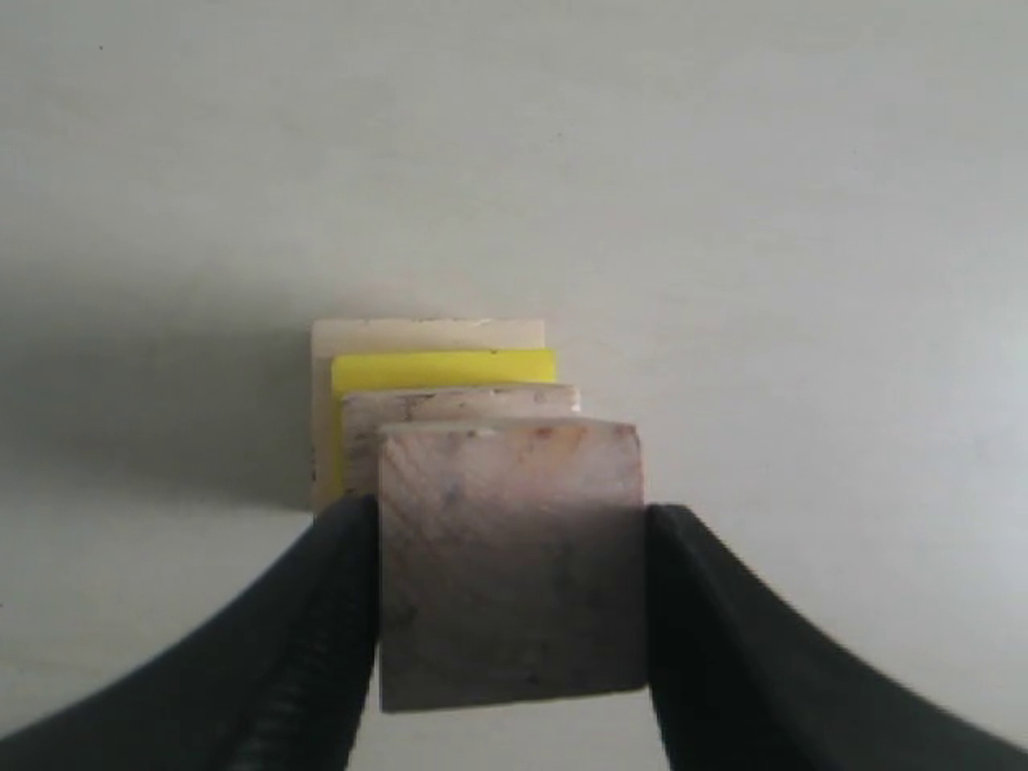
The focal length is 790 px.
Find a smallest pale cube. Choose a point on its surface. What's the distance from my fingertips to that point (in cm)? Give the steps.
Where the fingertips would meet: at (522, 560), depth ≈ 12.0 cm
Smallest pale cube: at (516, 526), depth ≈ 11.0 cm
Ahead = object depth - fingertip depth = 11.0 - 12.0 = -1.0 cm
Right of the fingertips ≈ -0.1 cm
Down from the fingertips ≈ -0.7 cm
Distance = sqrt(ahead^2 + right^2 + down^2) = sqrt((-1.0)^2 + (-0.1)^2 + (-0.7)^2) = 1.2 cm
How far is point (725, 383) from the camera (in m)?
0.373
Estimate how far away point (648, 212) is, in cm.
36.8
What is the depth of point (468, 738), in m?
0.347
